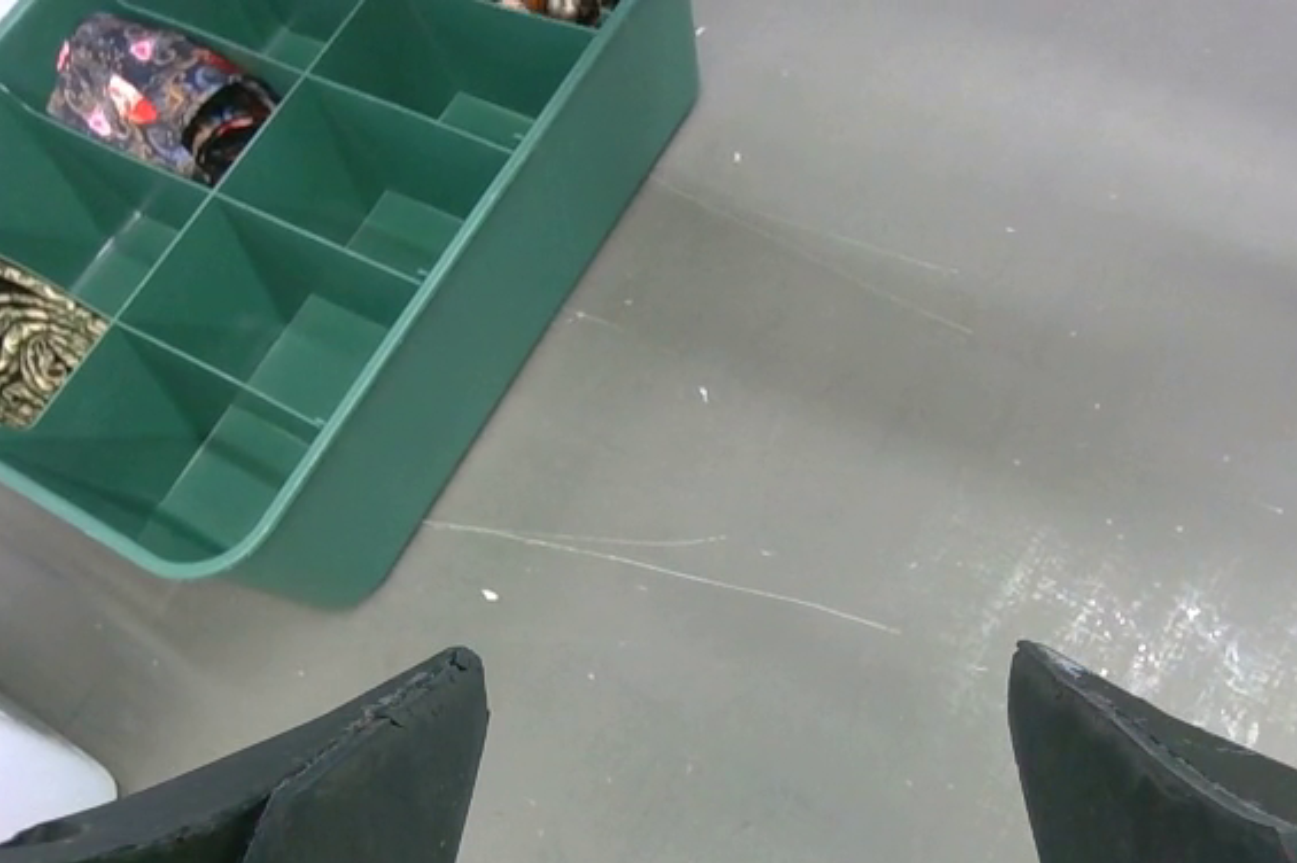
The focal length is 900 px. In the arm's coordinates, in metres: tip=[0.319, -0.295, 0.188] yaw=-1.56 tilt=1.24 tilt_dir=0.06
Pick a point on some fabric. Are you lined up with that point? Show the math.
Fabric: pixel (145, 90)
Spot straight below the gripper: (818, 782)
Gap right in the picture ≈ -0.247 m
Gap up in the picture ≈ 0.254 m
Picture right, in the arm's axes = (cos(yaw), sin(yaw)) = (cos(-1.56), sin(-1.56)) = (0.011, -1.000)
Picture up, in the arm's axes = (-sin(yaw), cos(yaw)) = (1.000, 0.011)
Move = gap right × picture right + gap up × picture up = -0.247 × (0.011, -1.000) + 0.254 × (1.000, 0.011) = (0.251, 0.250) m
New position = tip + move = (0.319, -0.295) + (0.251, 0.250) = (0.570, -0.045) m
Distance to move = √(0.251² + 0.250²) = 0.354 m
Lined up (within 0.02 m)? 0.354 ≥ 0.02, so no
